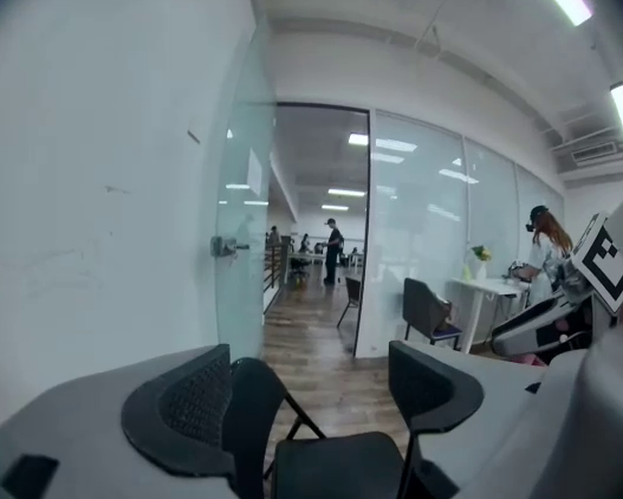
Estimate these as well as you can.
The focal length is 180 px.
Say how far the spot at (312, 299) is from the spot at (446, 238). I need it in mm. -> 2451 mm or so.
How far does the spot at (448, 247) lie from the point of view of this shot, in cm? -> Its depth is about 155.0 cm.
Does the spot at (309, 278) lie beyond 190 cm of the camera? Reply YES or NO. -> YES
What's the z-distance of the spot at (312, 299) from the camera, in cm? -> It's 331.1 cm away.
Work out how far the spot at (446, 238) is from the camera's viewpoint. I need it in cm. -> About 154.6 cm.
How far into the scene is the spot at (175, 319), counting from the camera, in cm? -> The depth is 51.0 cm.
